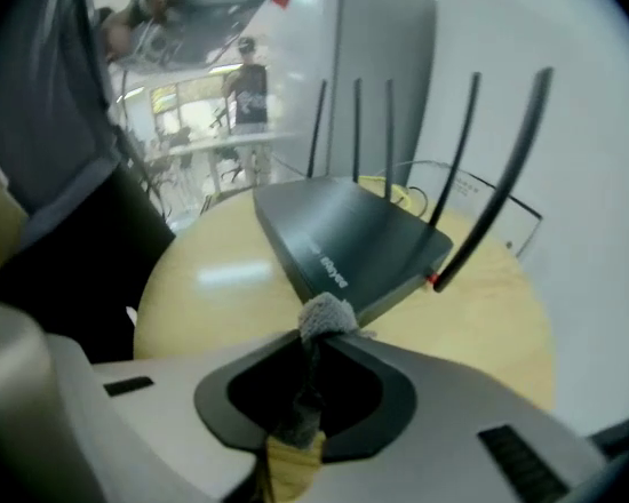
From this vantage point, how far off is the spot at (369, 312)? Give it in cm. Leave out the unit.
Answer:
12.1
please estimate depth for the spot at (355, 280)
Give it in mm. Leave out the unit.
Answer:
132
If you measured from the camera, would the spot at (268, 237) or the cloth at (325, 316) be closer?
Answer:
cloth at (325, 316)
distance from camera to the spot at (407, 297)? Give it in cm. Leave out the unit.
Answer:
16.9
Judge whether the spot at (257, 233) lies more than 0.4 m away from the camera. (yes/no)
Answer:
No
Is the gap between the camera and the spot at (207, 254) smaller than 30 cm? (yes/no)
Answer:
Yes
